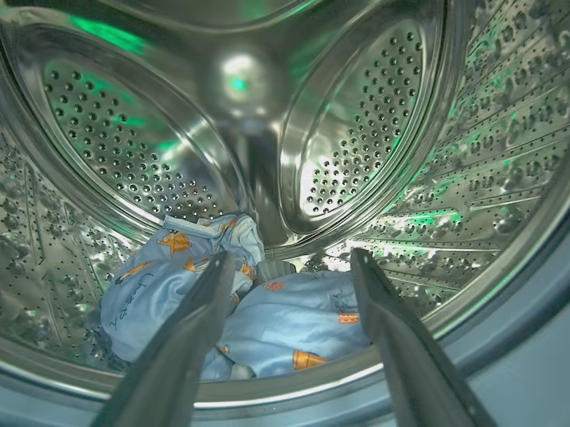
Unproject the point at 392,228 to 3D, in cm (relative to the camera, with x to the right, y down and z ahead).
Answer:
(15.1, 2.1, 40.5)

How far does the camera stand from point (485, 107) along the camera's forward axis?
30.1 cm

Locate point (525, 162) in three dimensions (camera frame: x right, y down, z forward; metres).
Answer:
(0.224, -0.047, 0.256)

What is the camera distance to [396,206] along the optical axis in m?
0.418

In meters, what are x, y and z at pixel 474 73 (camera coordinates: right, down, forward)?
(0.212, -0.157, 0.309)

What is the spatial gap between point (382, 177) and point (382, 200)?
0.036 metres

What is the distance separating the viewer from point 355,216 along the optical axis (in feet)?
1.508

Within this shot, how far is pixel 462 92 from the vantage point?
1.086 feet

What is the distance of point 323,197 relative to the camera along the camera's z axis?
45.5 centimetres

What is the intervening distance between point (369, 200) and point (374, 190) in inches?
0.68

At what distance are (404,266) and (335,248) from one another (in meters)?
0.126

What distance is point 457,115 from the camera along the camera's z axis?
341 millimetres

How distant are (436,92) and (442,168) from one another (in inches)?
3.85

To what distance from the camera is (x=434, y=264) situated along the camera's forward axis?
0.323 metres

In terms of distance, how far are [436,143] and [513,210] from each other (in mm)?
147

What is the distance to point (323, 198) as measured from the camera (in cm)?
45.6

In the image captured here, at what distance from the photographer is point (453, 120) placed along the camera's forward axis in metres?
0.347
